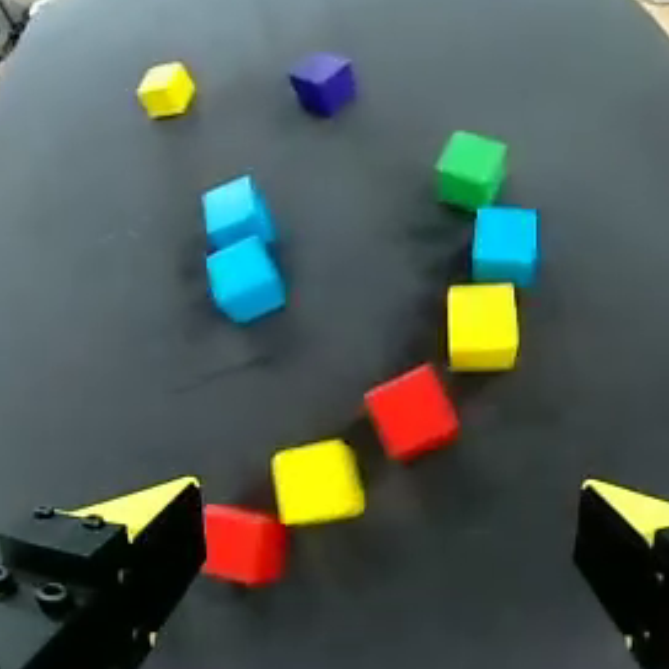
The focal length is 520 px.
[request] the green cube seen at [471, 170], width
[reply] I'd say 3.6 centimeters.
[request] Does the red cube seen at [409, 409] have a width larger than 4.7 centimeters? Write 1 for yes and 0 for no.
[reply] 0
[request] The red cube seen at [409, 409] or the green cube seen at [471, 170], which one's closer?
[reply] The nearer one is the red cube.
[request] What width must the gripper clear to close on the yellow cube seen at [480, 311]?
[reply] Close to 3.1 centimeters.
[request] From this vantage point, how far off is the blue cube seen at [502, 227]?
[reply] About 24.9 centimeters from the camera.
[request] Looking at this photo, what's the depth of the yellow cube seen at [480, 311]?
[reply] Close to 23.2 centimeters.
